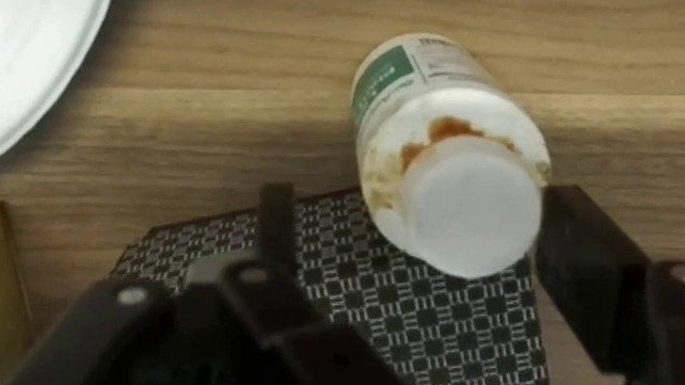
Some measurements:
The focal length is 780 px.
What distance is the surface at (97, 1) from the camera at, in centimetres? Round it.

21

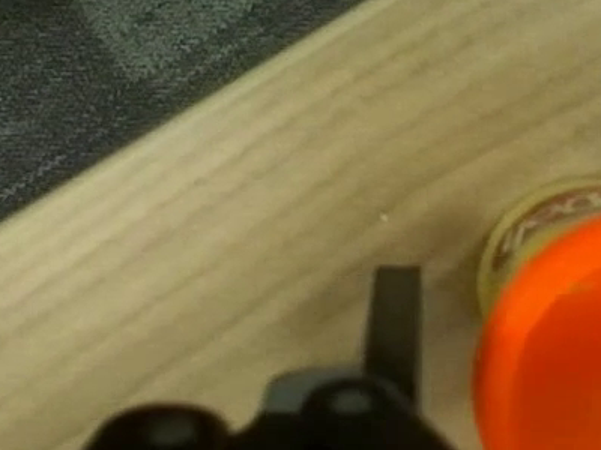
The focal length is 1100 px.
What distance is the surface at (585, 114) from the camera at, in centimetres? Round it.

19

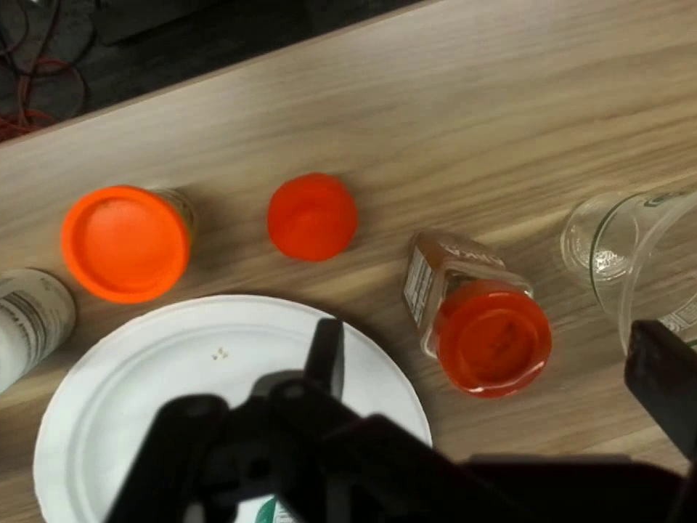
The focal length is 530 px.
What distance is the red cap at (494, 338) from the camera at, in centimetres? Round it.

19

